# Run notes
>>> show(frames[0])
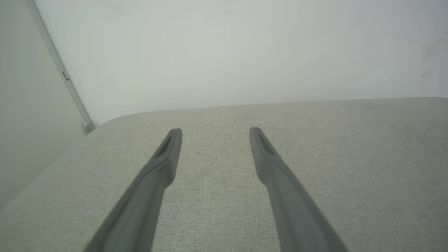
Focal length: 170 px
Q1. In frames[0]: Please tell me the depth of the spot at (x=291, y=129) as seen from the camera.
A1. Its depth is about 36.1 centimetres.

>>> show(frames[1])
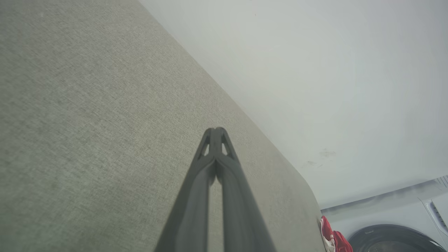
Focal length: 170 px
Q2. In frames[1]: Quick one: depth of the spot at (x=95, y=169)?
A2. That's 14.8 centimetres.

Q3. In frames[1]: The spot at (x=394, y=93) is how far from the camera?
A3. Somewhere near 62.0 centimetres.

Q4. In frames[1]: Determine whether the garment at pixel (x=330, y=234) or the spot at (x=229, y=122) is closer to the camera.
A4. Pretty sure it's the spot at (x=229, y=122).

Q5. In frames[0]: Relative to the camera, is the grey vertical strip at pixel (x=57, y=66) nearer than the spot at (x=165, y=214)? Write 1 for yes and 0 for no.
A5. 0

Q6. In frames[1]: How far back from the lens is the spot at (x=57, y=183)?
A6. Somewhere near 12.6 centimetres.

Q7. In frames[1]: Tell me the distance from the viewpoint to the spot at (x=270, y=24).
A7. About 53.8 centimetres from the camera.

